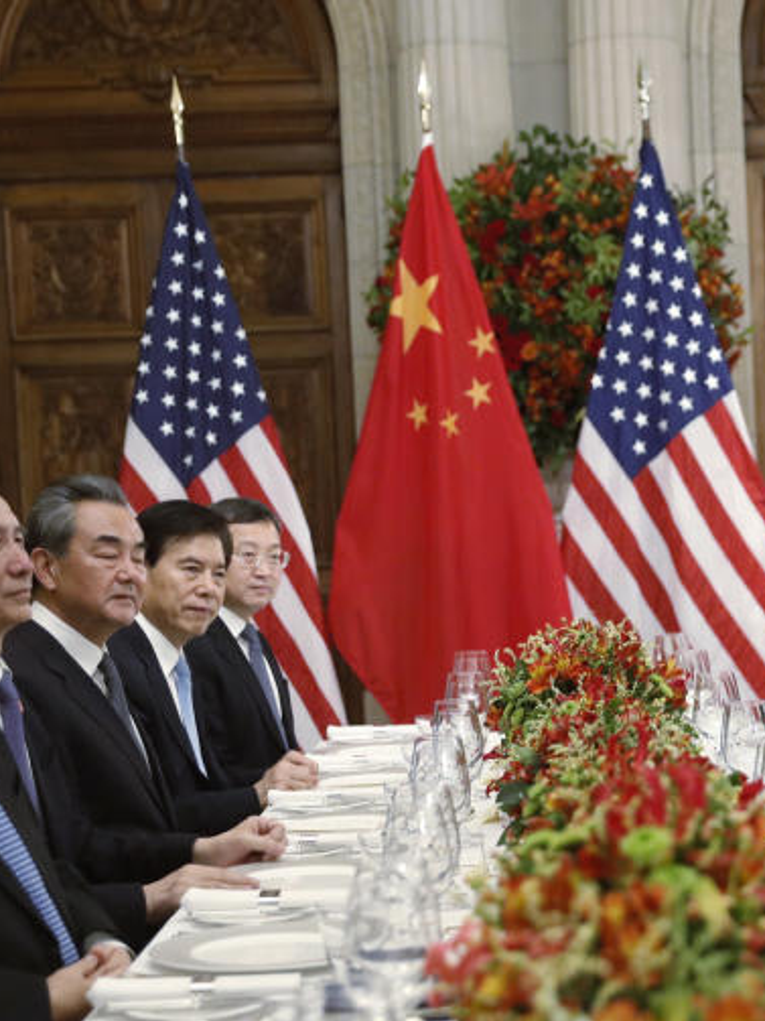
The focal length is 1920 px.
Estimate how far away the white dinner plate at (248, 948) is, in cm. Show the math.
Endpoints: (146, 955), (328, 947)
Actual size ≈ 26.8 cm
Size in pixels = √((328 − 146)² + (955 − 947)²) = 182 px
Depth = focal length × actual size / size in pixels = 1920 × 26.8 / 182 = 282.7 cm
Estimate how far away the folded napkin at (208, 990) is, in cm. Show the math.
Endpoints: (89, 992), (299, 984)
Actual size ≈ 28.3 cm
Size in pixels = √((299 − 89)² + (992 − 984)²) = 210 px
Depth = focal length × actual size / size in pixels = 1920 × 28.3 / 210 = 258.7 cm
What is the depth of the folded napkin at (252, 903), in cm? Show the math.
Endpoints: (180, 907), (342, 904)
Actual size ≈ 26.9 cm
Size in pixels = √((342 − 180)² + (907 − 904)²) = 162 px
Depth = focal length × actual size / size in pixels = 1920 × 26.9 / 162 = 318.8 cm
